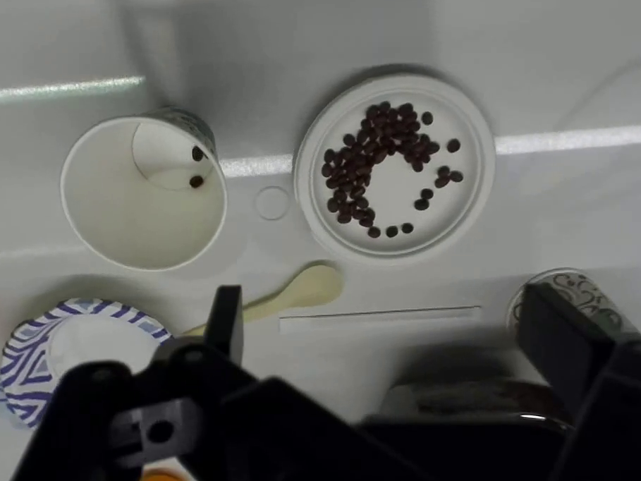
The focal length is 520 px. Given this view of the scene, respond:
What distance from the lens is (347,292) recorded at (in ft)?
1.444

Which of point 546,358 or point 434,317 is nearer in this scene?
point 546,358

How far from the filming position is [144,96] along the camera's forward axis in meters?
0.360

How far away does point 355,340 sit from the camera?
0.459 m

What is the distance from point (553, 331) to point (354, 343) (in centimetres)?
32.5

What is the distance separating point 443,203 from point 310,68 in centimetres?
14.7

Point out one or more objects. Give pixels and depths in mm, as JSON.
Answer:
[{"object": "white plate", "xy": [468, 217], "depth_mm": 415}, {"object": "pale cream spoon", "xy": [309, 288], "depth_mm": 429}]

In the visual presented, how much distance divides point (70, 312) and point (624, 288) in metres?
0.460

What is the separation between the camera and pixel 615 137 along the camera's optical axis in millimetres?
407

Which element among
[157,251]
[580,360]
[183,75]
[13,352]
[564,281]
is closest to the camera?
[580,360]

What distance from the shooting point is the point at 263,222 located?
0.407m

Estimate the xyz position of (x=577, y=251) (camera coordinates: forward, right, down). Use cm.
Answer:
(44.4, 21.2, 0.9)

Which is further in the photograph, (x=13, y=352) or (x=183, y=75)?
(x=13, y=352)

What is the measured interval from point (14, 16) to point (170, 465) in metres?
0.415

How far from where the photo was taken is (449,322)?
462 millimetres

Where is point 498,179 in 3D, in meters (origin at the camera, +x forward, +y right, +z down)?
(0.413, 0.137, -0.047)

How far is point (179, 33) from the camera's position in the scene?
0.345 m

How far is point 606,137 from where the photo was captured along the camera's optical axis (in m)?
0.407
